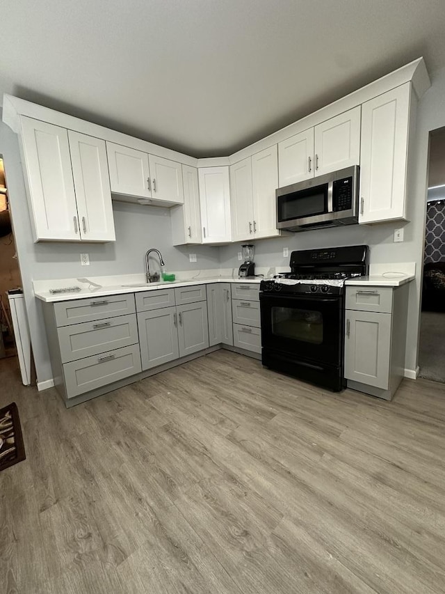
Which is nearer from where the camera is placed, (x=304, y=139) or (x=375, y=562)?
(x=375, y=562)

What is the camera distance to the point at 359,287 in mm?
1861

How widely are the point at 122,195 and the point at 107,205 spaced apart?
0.72 ft

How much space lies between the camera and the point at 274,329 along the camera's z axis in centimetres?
242

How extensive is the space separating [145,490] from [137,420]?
2.05ft

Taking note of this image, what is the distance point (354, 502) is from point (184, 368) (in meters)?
1.86

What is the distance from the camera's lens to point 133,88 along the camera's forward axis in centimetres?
192

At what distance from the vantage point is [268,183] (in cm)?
266

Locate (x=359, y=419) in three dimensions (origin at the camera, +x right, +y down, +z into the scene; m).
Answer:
(0.94, 0.84, 1.69)

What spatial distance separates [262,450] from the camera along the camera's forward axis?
147 cm

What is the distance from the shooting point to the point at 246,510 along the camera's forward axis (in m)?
1.12

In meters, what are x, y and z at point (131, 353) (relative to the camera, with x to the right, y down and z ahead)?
(-0.86, 0.53, 2.33)

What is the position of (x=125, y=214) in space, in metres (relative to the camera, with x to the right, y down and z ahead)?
(-1.10, -0.94, 2.82)

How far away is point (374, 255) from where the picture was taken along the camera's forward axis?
2293 millimetres

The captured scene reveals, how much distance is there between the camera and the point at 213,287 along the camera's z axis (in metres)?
3.00

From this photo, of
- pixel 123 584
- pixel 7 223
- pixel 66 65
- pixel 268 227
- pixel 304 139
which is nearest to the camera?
pixel 123 584

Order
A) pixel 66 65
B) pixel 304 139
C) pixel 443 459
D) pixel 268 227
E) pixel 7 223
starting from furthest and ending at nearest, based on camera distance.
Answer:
pixel 7 223 → pixel 268 227 → pixel 304 139 → pixel 66 65 → pixel 443 459

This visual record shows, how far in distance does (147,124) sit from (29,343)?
8.00 ft

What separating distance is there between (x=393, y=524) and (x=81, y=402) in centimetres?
218

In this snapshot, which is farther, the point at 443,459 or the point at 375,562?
the point at 443,459

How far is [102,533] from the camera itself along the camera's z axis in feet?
3.44

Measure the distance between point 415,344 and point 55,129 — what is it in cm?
358
